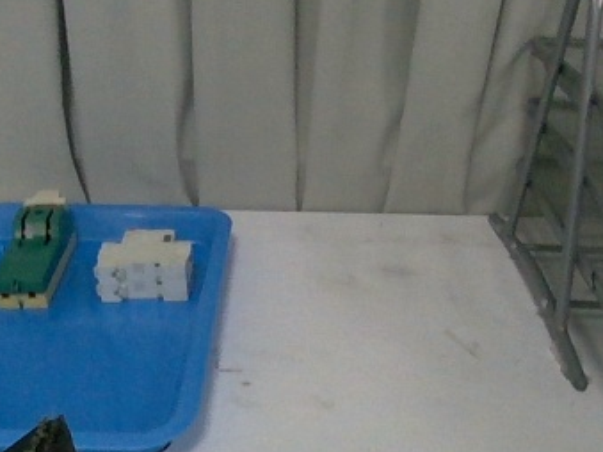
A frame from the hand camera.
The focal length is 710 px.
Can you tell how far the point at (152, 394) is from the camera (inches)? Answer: I'd estimate 19.4 in.
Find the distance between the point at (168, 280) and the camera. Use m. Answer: The depth is 0.590 m.
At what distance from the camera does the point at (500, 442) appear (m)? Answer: Maybe 0.463 m.
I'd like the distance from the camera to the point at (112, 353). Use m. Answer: 0.533 m or so.
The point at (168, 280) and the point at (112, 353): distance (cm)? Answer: Looks like 8.3 cm.
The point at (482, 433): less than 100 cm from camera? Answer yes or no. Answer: Yes
